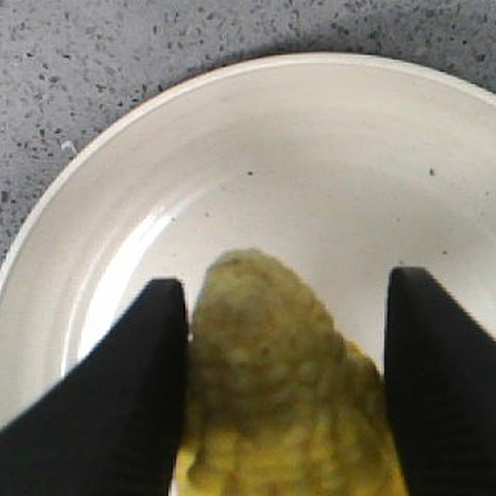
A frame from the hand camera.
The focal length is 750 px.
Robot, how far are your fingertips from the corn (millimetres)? 18 mm
